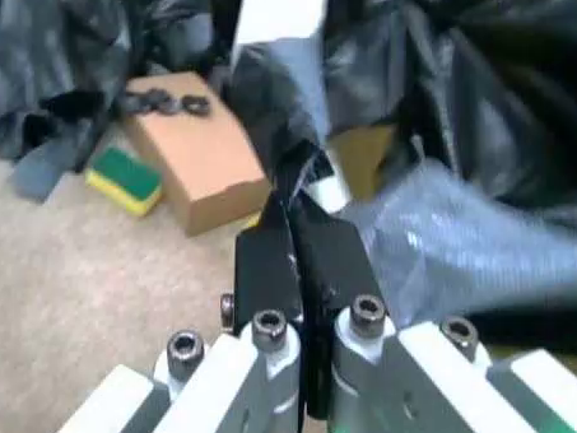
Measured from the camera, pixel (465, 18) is 26.7 cm away.
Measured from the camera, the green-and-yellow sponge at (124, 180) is 64.3 cm away.
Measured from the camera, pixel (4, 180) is 57.7 cm away.
